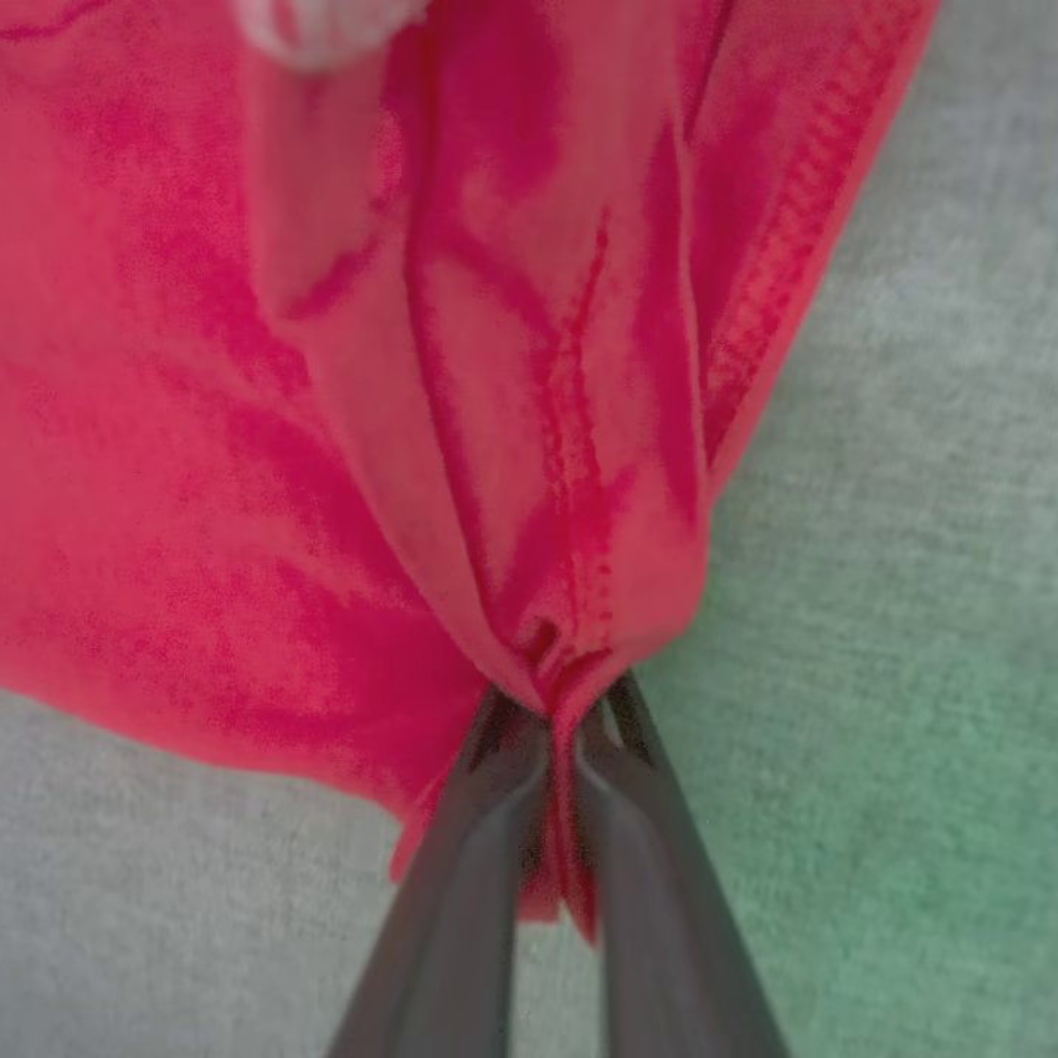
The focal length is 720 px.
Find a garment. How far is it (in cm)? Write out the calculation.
Position in the image: (185, 376)
Edge pixels: (266, 59), (266, 767)
Size in the image = 767 - 59 = 708 px
Physical size ≈ 9.3 cm
Depth = focal length * physical size / size in the image = 720 * 9.3 / 708 = 9.5 cm
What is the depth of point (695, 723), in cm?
9.3
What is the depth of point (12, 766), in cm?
12.9
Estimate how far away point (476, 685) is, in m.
0.096
